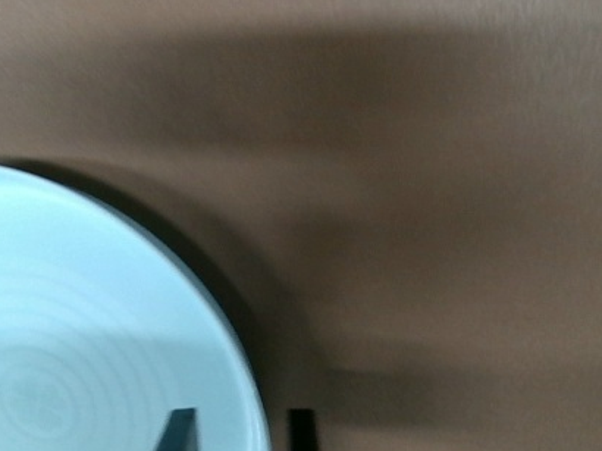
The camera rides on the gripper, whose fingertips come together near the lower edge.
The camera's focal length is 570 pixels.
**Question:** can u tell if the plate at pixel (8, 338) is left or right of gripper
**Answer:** I'm going with left.

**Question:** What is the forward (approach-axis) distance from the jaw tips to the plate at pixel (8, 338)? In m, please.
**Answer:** 0.043 m.

